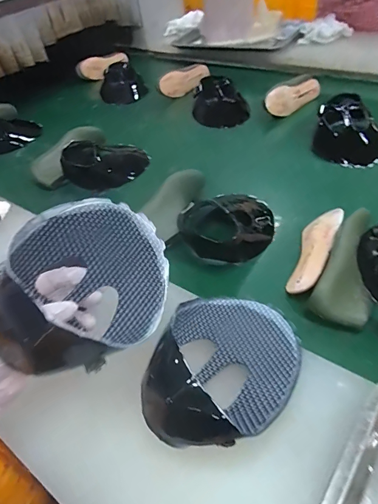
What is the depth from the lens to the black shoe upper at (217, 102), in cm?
87.7
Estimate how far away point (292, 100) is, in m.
0.838
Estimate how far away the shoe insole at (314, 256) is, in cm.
52.0
